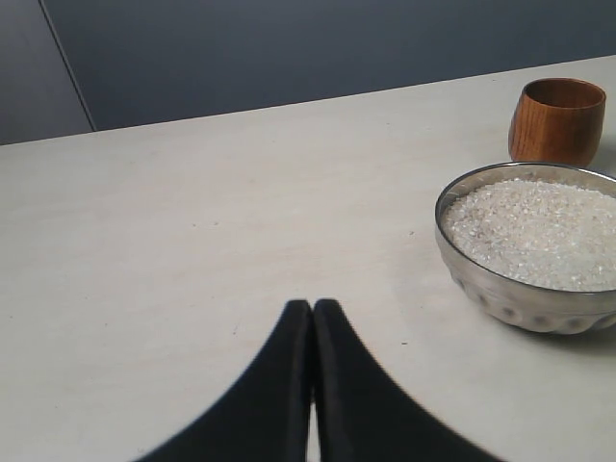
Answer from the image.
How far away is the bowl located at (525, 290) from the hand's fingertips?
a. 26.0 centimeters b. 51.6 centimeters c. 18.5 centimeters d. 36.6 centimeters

c

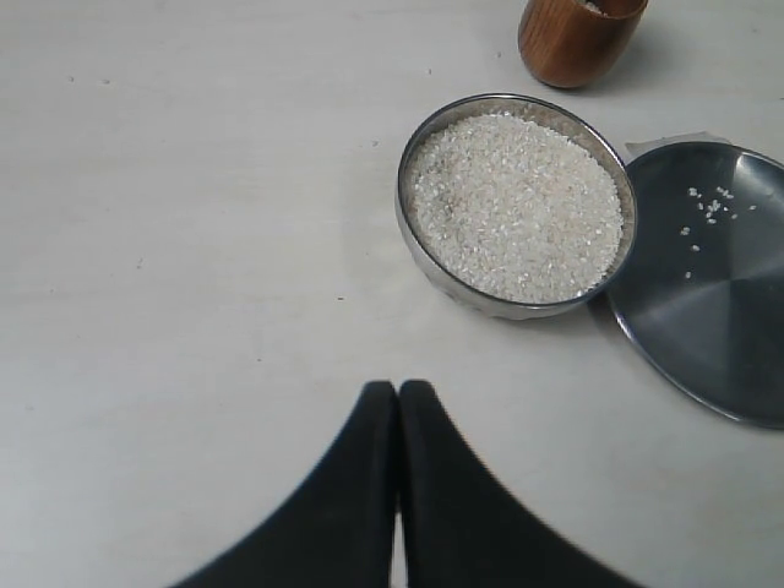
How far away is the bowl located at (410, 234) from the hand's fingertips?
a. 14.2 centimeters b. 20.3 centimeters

b

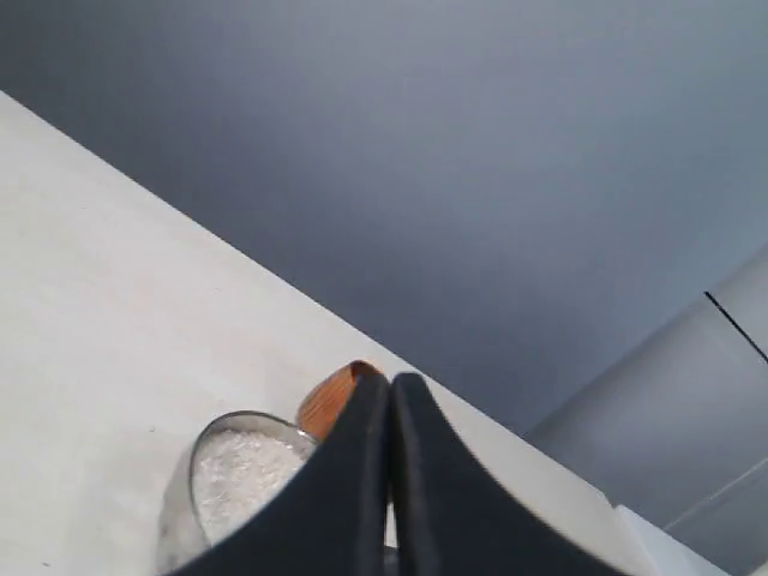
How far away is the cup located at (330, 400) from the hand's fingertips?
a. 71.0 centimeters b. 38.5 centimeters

b

